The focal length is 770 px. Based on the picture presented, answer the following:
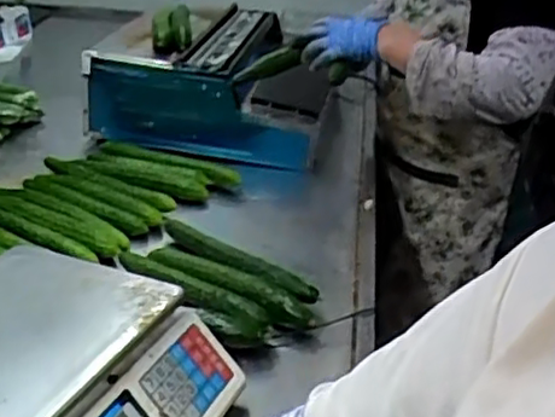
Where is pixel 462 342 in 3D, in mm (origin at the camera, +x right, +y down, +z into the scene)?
(82, 59, 349)

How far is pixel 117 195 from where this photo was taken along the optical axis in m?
1.147

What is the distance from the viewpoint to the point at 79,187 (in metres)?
1.161

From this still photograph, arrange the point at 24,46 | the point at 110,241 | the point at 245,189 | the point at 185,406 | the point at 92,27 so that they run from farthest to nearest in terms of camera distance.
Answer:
the point at 92,27 > the point at 24,46 > the point at 245,189 > the point at 110,241 > the point at 185,406

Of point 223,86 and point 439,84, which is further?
point 223,86

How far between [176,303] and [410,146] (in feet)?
2.108

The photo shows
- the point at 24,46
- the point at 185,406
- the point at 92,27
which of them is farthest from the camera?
the point at 92,27

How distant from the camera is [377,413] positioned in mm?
379

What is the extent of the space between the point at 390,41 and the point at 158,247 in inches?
18.60

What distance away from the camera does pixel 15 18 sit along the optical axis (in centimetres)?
175.5

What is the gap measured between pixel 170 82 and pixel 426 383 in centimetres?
102.3

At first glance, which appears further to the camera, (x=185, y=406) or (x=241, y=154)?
(x=241, y=154)

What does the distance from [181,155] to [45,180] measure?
245 millimetres

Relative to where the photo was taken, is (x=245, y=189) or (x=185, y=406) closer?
(x=185, y=406)

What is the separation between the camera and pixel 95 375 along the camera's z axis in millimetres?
668

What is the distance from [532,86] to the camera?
3.634 ft

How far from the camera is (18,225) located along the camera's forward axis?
1059 millimetres

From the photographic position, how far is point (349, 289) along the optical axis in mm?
1016

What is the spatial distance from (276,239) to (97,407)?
489mm

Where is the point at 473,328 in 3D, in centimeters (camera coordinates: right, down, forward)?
(8.5, 5.2, 34.5)

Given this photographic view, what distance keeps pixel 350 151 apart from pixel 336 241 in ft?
1.236

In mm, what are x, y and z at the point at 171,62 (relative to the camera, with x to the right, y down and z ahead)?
(-179, -248, 1290)

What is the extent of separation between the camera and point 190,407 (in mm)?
736
